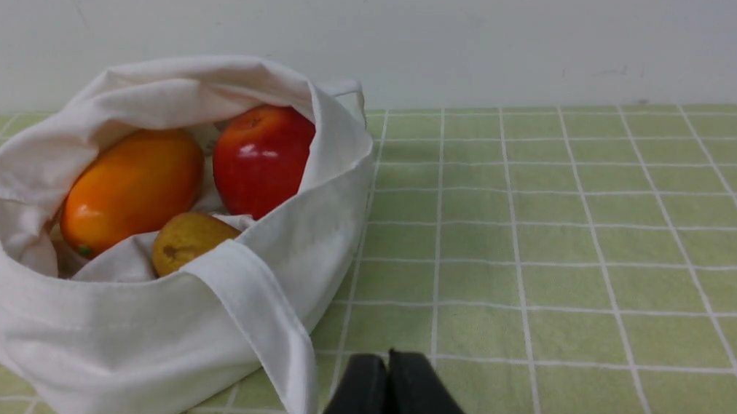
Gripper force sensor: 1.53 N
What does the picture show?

A white cloth bag holding a red, an orange and a brownish-yellow fruit-like item sits on a green surface with a white grid, with a dark gripper tip at the bottom edge.

What's the distance to pixel column 57, row 255 from the camera position? A rough figure will do.

Roughly 361 millimetres.

Looking at this photo, would you say the bag near column 127, row 351 is nearer to the camera than the apple near column 261, row 156? Return a boolean.

True

is pixel column 636, row 86 behind pixel column 390, row 365 depth-wise
Return a boolean.

True

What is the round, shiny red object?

Apple

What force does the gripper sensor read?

1.53 N

depth from camera for pixel column 340, row 315
A rough figure will do.

Roughly 360 millimetres.

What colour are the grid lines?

White

